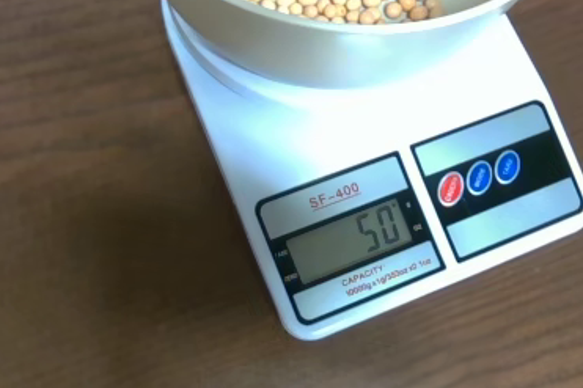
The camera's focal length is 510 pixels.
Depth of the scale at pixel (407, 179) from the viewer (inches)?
8.7 in
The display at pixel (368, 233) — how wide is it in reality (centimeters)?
2.0 cm
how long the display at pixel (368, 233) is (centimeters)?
5.1 cm
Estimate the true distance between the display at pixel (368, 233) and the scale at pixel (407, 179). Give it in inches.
1.2 in
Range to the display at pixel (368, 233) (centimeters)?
21.7 cm
